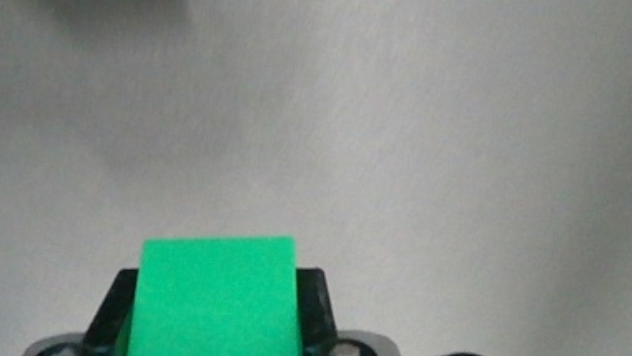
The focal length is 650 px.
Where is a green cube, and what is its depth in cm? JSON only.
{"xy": [215, 341], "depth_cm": 12.9}
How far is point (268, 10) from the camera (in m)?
0.19
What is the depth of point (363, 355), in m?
0.12
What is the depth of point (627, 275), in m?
0.34
